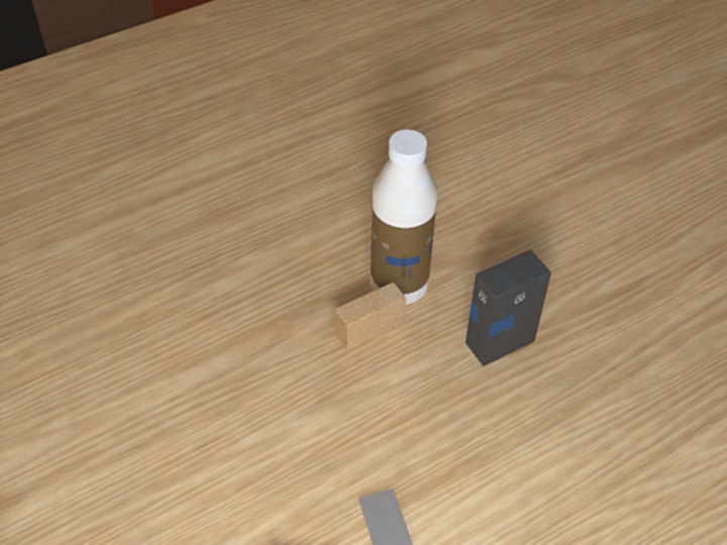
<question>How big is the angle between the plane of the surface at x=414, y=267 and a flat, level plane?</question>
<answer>90°</answer>
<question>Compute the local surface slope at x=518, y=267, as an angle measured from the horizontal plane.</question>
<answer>0°</answer>
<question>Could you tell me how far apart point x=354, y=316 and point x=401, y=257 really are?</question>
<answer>2.6 inches</answer>
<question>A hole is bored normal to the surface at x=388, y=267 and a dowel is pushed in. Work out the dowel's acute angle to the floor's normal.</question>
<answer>90°</answer>
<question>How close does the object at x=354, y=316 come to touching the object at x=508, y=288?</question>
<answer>2.3 inches</answer>
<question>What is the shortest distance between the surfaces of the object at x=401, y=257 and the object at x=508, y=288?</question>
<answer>2.5 inches</answer>
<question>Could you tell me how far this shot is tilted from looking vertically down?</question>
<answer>40°</answer>
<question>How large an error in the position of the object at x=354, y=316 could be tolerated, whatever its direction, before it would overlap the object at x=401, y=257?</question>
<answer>0.2 inches</answer>
